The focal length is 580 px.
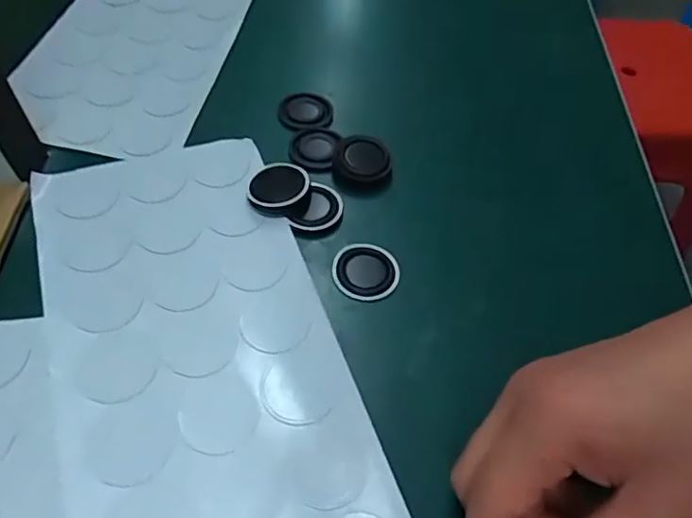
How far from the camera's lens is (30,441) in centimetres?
26.8

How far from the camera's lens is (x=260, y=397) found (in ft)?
0.940

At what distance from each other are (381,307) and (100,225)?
0.569ft

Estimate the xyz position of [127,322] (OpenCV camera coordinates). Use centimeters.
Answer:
(-11.7, 3.4, 30.7)

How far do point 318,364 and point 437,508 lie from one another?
0.292 ft

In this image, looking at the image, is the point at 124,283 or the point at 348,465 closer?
the point at 348,465

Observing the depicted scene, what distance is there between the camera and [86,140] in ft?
1.262

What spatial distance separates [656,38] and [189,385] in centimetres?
96.9

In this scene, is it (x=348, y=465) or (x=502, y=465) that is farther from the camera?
(x=348, y=465)

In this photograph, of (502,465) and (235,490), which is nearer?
(502,465)

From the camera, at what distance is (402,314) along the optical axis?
328 mm

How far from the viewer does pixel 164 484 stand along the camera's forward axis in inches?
10.23

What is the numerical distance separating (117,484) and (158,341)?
72mm

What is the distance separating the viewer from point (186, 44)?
1.493 feet

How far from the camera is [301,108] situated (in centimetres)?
41.4

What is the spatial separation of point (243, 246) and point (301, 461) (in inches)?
5.23

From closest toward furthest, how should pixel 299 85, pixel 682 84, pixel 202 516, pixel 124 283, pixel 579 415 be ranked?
pixel 579 415
pixel 202 516
pixel 124 283
pixel 299 85
pixel 682 84

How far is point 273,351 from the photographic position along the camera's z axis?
0.996 feet

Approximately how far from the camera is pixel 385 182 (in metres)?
0.382

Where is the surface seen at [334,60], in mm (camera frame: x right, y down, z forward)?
(-14, -245, 711)

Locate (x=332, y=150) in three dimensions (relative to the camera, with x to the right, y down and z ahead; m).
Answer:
(-0.009, -0.073, 0.388)

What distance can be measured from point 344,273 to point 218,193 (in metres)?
0.100

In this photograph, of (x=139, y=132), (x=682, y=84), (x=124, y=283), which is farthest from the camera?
(x=682, y=84)
